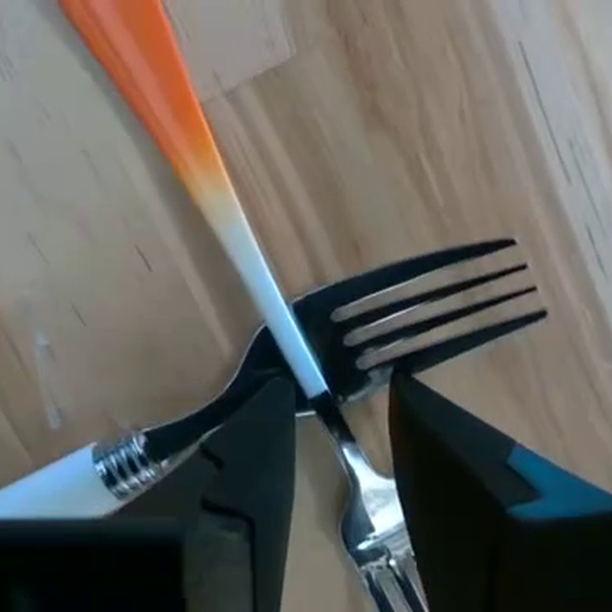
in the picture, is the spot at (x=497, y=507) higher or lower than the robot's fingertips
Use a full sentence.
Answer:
The spot at (x=497, y=507) is lower in the picture.
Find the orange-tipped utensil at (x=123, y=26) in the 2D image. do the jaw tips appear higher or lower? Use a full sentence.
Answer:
The jaw tips are lower in the 2D image.
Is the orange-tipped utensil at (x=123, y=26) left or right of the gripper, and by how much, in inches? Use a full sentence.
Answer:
Lining my fingers up with the orange-tipped utensil at (x=123, y=26) takes a sideways move of 1.6 inches left.
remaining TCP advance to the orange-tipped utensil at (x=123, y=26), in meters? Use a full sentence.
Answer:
The fingertips would come level with the orange-tipped utensil at (x=123, y=26) after a forward move of 0.018 meters.
